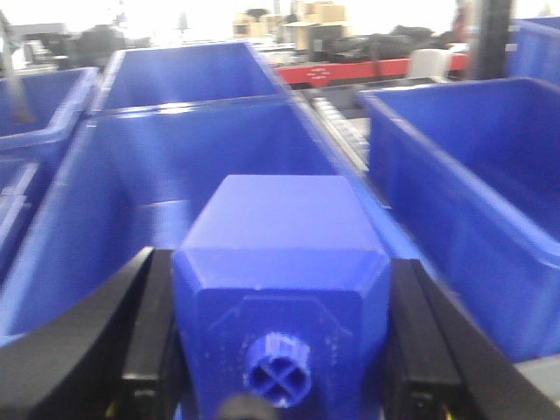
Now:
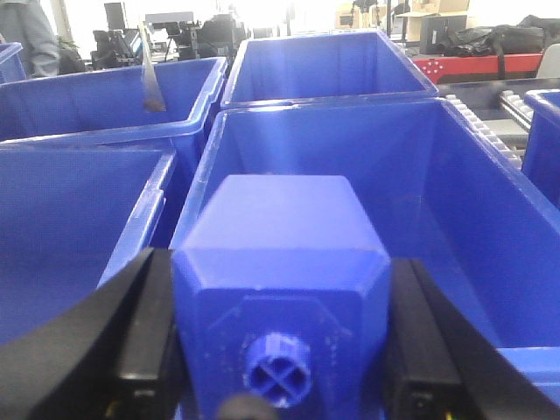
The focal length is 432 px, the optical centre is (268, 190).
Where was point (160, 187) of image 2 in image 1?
[21, 193]
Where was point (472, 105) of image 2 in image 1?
[338, 106]
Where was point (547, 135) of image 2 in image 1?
[375, 128]
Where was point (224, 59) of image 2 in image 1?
[93, 69]
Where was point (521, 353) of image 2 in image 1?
hidden
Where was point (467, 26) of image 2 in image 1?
[346, 35]
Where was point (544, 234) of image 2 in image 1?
hidden
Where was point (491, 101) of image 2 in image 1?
[354, 102]
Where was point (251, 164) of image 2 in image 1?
[125, 168]
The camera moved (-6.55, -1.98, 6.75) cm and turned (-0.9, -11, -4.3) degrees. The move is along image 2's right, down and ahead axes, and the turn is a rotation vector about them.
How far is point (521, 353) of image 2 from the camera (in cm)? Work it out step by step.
In image 1: hidden, so can't triangulate
Estimated depth ≈ 27.2 cm
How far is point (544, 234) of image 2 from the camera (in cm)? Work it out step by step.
In image 1: hidden, so can't triangulate
Estimated depth ≈ 39.0 cm
